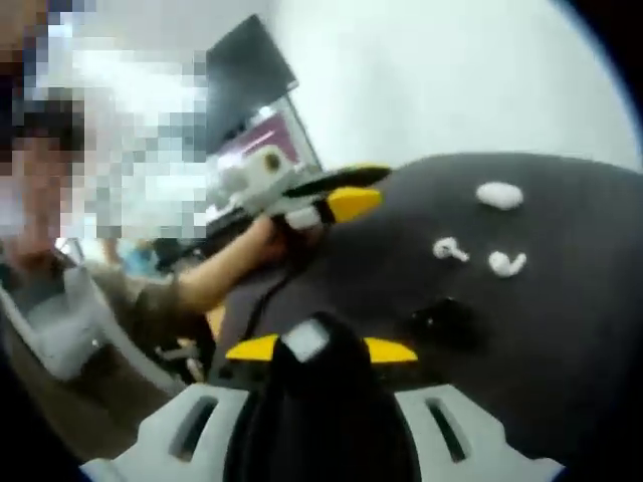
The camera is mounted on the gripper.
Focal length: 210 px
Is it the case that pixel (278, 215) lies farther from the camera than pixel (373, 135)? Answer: No
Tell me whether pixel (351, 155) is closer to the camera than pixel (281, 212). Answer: No
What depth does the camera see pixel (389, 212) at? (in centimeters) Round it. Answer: 32
